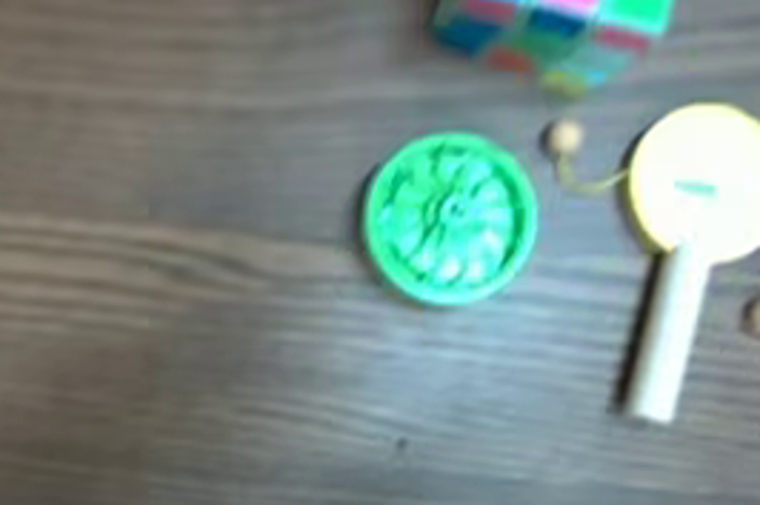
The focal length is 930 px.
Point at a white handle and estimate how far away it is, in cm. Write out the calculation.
Location: (670, 323)
Endpoints: (647, 420), (690, 246)
Apparent size = √((690 − 647)² + (420 − 246)²) = 179 px
Real size ≈ 5.7 cm
Distance from the camera = focal length × real size ÷ apparent size = 930 × 5.7 ÷ 179 = 29.6 cm
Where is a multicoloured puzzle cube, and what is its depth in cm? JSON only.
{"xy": [555, 7], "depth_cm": 24.7}
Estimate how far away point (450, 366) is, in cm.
29.9
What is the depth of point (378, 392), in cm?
29.8
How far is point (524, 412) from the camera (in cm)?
29.9
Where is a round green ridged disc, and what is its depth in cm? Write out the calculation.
Location: (450, 206)
Endpoints: (364, 219), (535, 219)
Apparent size = 535 − 364 = 171 px
Real size ≈ 5.1 cm
Distance from the camera = focal length × real size ÷ apparent size = 930 × 5.1 ÷ 171 = 27.7 cm
